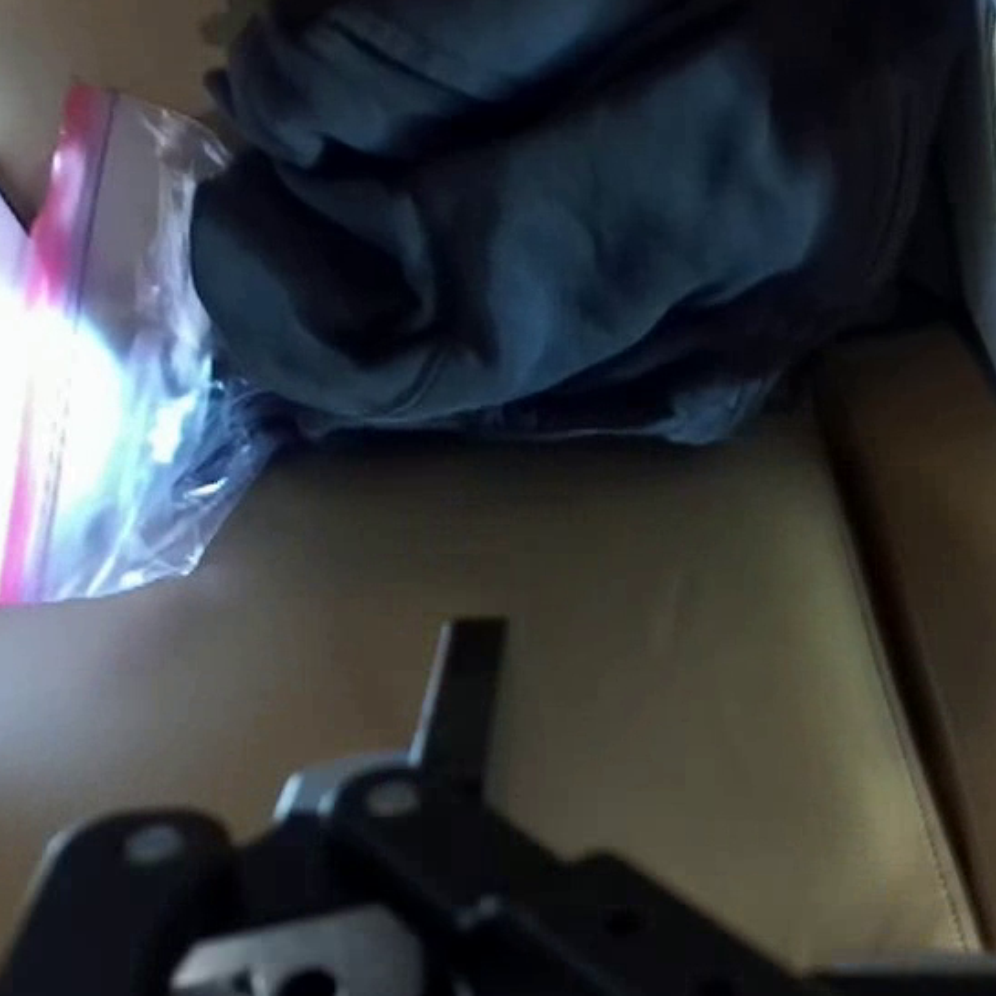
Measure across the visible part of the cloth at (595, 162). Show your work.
Real span: about 34.9 cm
Opposite edges: (231, 162), (925, 162)
Apparent span = 925 - 231 = 694 px
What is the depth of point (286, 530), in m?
0.74
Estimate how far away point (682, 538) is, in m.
0.69
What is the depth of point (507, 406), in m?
0.71
